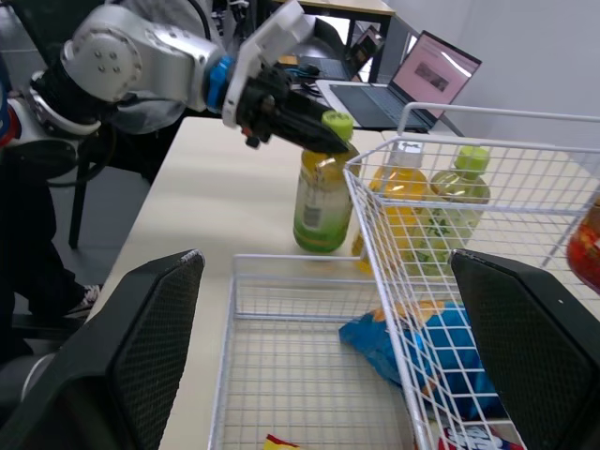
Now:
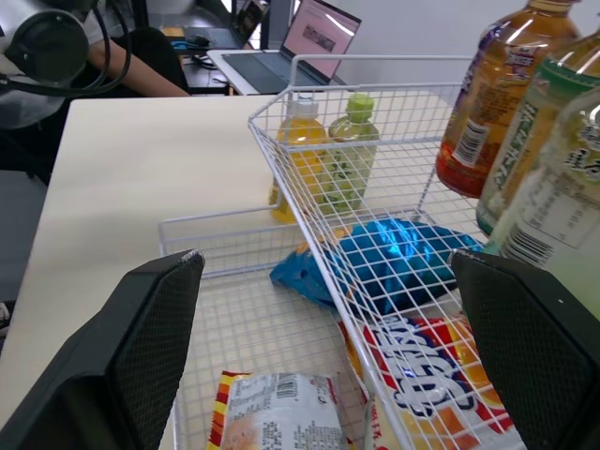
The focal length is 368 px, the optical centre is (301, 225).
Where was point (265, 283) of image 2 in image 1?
[333, 339]
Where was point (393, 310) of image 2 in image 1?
[479, 418]
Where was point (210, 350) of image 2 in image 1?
[260, 404]
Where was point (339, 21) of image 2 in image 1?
[457, 60]
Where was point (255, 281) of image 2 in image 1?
[322, 334]
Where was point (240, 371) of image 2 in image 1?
[287, 440]
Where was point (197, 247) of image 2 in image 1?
[269, 284]
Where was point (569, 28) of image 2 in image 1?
out of view
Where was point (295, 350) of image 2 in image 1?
[353, 429]
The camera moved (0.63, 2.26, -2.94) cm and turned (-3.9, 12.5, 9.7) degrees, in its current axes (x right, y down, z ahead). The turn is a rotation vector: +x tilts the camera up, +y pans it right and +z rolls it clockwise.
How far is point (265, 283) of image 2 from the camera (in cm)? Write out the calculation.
Match in image 1: (333, 339)
Lens distortion: small
Without the rotation = (333, 339) rotated by (3.9, -12.5, -9.7) degrees = (269, 312)
Shift in y = 312 - 283 = 29 px
Pixels from centre = 312 - 225 = 87 px
Depth = (focal length * move down - pixels from centre * move ahead) / shift = (368 * 2.26 - 87 * (-2.94)) / 29 = (831.68 - (-255.78)) / 29 = 1087.46 / 29 = 37.5 cm
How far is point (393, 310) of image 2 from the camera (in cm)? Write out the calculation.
Match in image 1: (479, 418)
Lens distortion: small
Without the rotation = (479, 418) rotated by (3.9, -12.5, -9.7) degrees = (409, 351)
Shift in y = 351 - 310 = 41 px
Pixels from centre = 351 - 225 = 126 px
Depth = (focal length * move down - pixels from centre * move ahead) / shift = (368 * 2.26 - 126 * (-2.94)) / 41 = (831.68 - (-370.44)) / 41 = 1202.12 / 41 = 29.3 cm
